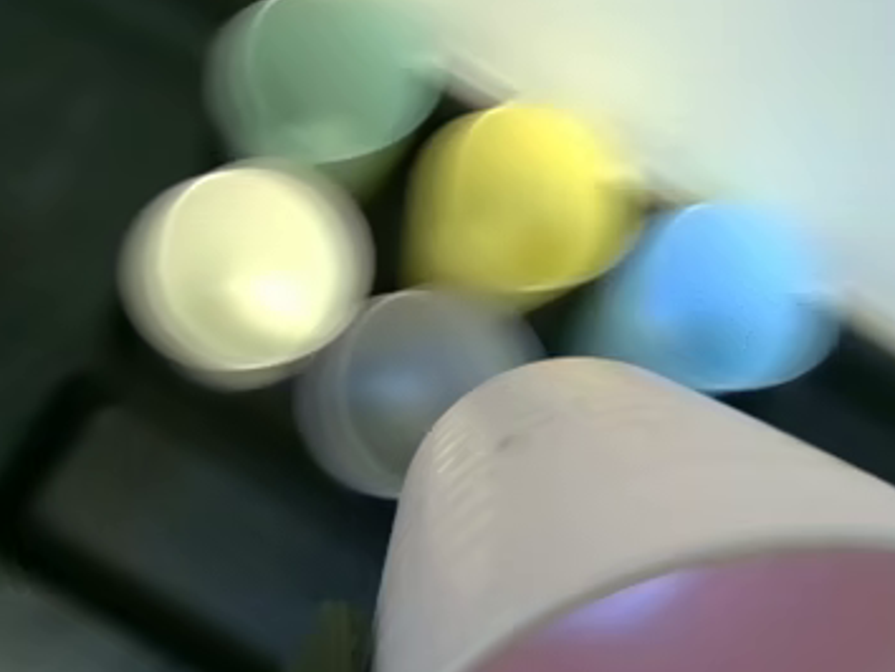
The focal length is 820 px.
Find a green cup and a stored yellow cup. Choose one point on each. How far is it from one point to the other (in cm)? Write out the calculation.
Green cup: pixel (312, 72), depth ≈ 32.0 cm
Stored yellow cup: pixel (517, 195), depth ≈ 31.5 cm
Gap across the image ≈ 9.3 cm
Depth gap = 32.0 - 31.5 = 0.5 cm
Straight-line distance = √(gap across the image² + depth gap²) = √(9.3² + 0.5²) = 9.3 cm
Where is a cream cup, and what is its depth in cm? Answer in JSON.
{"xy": [246, 266], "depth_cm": 29.9}
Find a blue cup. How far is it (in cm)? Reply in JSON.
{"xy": [711, 289], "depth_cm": 31.9}
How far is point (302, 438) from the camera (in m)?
0.36
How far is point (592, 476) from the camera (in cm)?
8.7
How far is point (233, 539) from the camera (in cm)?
35.1
